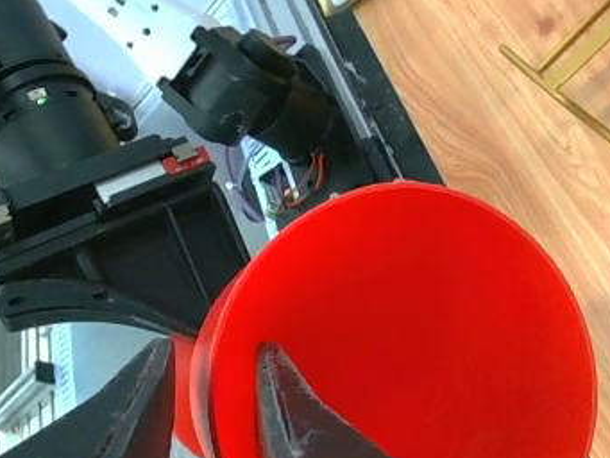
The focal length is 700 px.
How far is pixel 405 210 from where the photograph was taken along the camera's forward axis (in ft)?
0.491

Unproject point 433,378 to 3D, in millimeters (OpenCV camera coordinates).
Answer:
(28, 32, 152)

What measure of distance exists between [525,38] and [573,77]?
0.184 feet

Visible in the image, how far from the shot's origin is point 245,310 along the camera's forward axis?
0.144 meters

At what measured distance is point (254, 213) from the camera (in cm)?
66.3

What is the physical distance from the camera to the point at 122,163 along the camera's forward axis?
0.269 metres

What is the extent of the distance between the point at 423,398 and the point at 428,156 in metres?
0.415

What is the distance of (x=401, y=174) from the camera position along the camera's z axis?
1.872 ft

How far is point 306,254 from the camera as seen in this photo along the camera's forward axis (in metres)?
0.147

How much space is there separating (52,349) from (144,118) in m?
0.319

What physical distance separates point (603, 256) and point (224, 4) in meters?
0.583

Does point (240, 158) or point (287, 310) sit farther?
point (240, 158)

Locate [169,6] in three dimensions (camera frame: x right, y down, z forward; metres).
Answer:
(-0.101, -0.165, 0.516)

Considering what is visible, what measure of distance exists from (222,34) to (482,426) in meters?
0.429

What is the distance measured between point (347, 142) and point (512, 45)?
0.147 metres

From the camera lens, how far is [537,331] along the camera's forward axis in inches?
6.05

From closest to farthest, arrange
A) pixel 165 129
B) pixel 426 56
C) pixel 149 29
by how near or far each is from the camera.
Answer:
pixel 149 29, pixel 426 56, pixel 165 129

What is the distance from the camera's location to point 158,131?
2.820ft

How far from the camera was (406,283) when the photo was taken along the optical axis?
0.499 feet

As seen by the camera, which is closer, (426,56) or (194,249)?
(194,249)

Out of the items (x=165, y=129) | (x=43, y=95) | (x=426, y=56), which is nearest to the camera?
(x=43, y=95)

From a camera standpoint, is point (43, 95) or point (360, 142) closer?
point (43, 95)

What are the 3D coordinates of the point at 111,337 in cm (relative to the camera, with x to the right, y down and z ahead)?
(-22.1, 12.4, 77.7)
